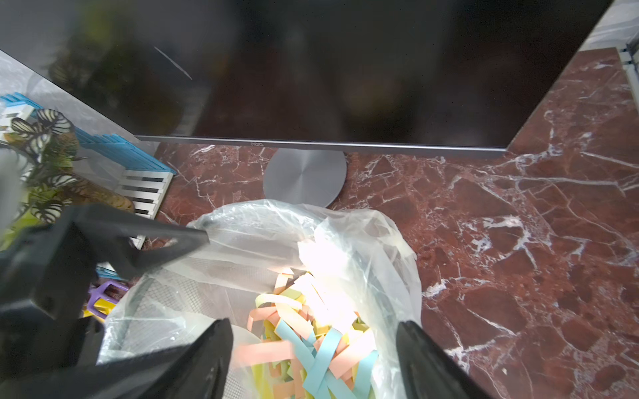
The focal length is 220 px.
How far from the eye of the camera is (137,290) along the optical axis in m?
0.20

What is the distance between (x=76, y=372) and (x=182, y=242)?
0.09 m

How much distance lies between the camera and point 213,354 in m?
0.08

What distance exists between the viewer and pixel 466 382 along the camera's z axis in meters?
0.06

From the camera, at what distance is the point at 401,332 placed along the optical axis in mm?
90

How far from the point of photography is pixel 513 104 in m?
0.19

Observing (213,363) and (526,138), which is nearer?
(213,363)

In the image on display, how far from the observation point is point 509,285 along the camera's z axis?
328mm

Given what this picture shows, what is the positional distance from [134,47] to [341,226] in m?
0.27

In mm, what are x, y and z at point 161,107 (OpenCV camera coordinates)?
(-214, -124, 320)

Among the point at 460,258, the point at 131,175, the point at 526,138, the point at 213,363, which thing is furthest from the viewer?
the point at 131,175

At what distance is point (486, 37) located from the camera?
153 mm

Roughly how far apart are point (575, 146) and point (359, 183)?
350 millimetres

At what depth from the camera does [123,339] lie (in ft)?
0.62

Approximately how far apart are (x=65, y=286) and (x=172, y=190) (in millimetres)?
575

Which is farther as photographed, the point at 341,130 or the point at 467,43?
the point at 341,130

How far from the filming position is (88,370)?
10.2 cm

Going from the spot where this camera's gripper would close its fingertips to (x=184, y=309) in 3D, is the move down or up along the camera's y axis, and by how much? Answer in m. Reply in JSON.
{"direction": "down", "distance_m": 0.051}

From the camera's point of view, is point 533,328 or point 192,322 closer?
point 192,322

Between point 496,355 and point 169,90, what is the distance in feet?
1.77

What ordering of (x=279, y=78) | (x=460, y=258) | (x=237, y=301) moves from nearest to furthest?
(x=279, y=78) < (x=237, y=301) < (x=460, y=258)

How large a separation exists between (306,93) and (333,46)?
5.9cm

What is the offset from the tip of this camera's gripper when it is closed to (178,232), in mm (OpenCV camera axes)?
(-101, -28, 74)

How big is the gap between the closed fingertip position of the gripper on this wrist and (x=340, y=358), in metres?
0.24

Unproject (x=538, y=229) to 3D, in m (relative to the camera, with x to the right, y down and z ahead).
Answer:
(0.346, 0.041, 0.341)

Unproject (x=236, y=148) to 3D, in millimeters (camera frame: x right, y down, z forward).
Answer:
(-209, -136, 622)

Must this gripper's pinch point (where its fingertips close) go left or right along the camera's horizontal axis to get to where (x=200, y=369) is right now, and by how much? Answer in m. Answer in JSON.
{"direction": "left", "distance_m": 0.036}
